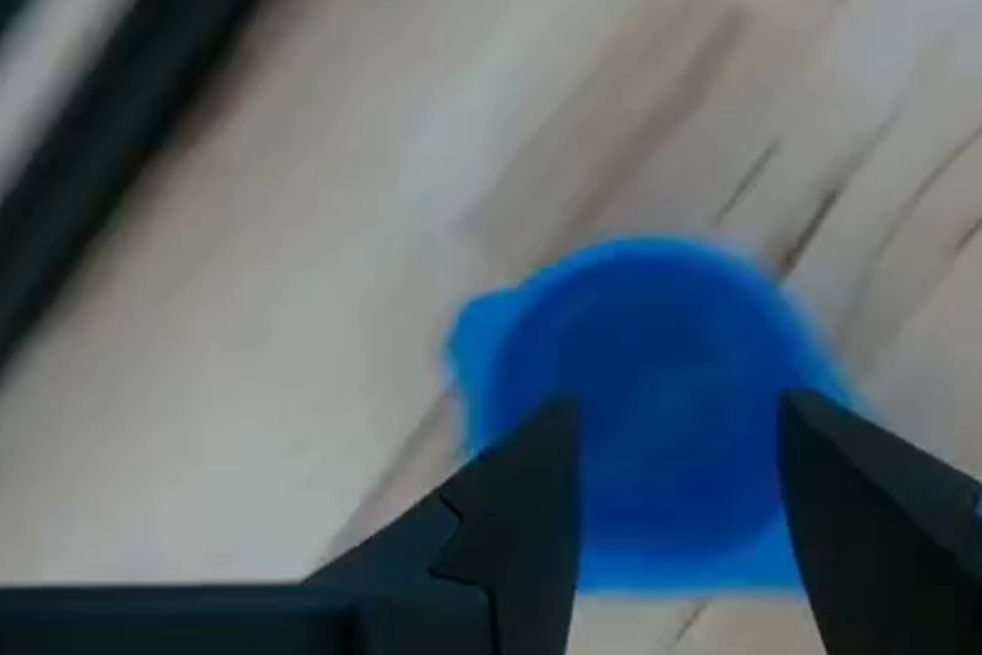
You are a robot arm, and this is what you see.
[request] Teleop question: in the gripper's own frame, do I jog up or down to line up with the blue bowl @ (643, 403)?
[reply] down
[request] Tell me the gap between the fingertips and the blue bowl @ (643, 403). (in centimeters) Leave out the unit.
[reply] 7
